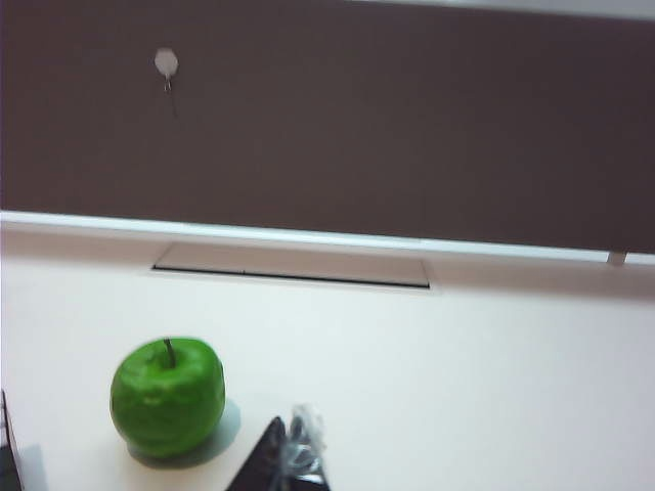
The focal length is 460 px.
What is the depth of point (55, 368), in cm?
42.1
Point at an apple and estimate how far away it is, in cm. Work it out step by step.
Pixel: (169, 397)
Opposite edges: (161, 339), (173, 456)
Size in the image = √((173 − 161)² + (456 − 339)²) = 118 px
Physical size ≈ 8.2 cm
Distance from the camera = focal length × physical size / size in the image = 460 × 8.2 / 118 = 32.0 cm
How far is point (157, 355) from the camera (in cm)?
33.5
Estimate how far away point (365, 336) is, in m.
0.500
